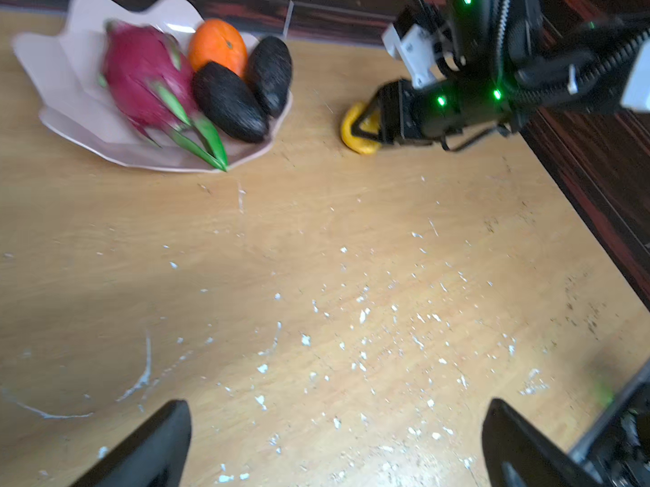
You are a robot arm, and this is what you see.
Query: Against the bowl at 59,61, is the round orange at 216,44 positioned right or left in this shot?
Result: right
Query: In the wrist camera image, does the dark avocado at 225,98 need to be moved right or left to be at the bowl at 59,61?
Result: left
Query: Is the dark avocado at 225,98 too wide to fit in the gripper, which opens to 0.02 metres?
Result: yes
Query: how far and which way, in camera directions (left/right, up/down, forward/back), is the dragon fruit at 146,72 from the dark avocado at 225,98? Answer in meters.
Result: left by 0.068 metres, up by 0.017 metres, back by 0.014 metres
